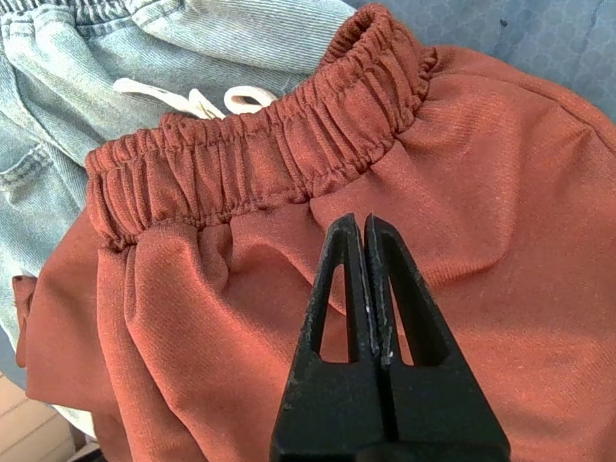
The distance from the camera to pixel (477, 261) is six inches.
Of the two, pixel (251, 237) and pixel (33, 61), the one nearest the camera is pixel (251, 237).
Depth comparison of pixel (454, 9) and pixel (460, 116): the farther is pixel (454, 9).
Straight-line distance, pixel (477, 261) to pixel (7, 26): ten inches.
The estimated depth of pixel (338, 202) from the camera is six inches.
